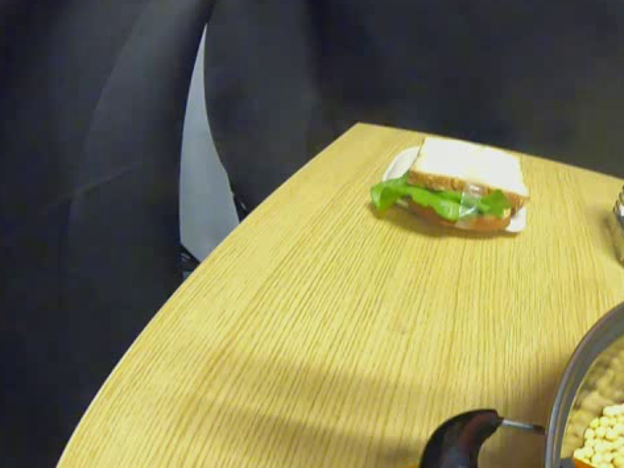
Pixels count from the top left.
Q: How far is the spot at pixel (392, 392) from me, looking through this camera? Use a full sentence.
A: In this image, the depth of the spot at pixel (392, 392) is roughly 8.5 in.
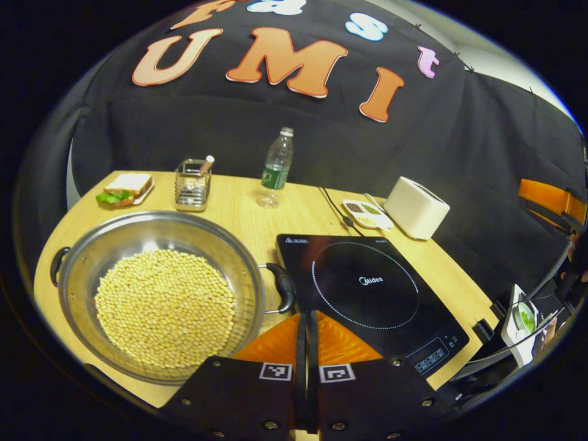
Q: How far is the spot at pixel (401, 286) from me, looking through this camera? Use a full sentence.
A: In this image, the depth of the spot at pixel (401, 286) is roughly 11.6 in.
